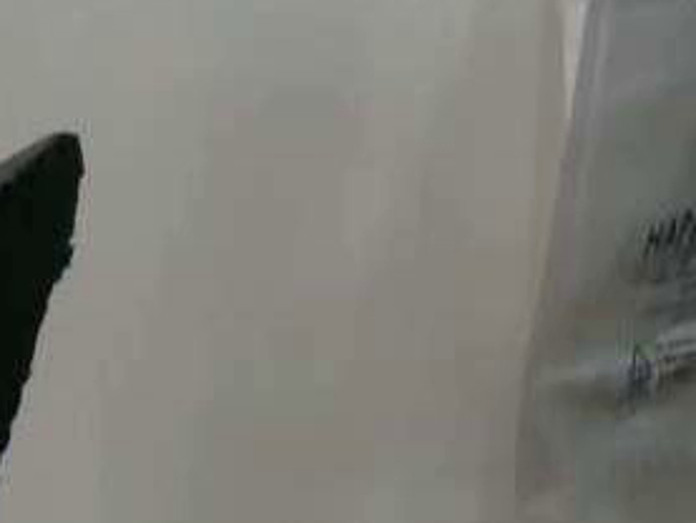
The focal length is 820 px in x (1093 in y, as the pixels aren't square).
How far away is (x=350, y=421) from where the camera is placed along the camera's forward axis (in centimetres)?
55.5

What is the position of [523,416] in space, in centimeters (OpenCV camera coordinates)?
(9.7, 6.3, 45.7)

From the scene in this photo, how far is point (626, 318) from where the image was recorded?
0.482 meters

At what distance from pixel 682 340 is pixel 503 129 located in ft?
0.476

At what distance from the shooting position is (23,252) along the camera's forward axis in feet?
0.354

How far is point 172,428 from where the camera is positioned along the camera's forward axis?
54.8cm

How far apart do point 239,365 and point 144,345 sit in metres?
0.062

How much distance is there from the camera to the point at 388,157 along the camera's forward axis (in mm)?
500

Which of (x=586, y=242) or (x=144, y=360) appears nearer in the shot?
(x=586, y=242)

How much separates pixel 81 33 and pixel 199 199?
10.2 cm

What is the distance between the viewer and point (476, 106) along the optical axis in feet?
1.620

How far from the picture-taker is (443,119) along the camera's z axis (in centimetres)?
49.5

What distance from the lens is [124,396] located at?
539 mm

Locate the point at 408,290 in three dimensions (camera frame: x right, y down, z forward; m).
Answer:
(0.039, 0.013, 0.528)

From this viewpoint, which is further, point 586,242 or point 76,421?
point 76,421

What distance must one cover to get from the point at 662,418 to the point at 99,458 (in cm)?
36.4

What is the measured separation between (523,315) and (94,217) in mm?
278

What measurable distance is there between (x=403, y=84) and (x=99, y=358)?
236 millimetres

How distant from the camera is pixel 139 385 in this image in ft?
1.761

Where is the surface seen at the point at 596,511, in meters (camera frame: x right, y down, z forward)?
(0.175, 0.131, 0.591)
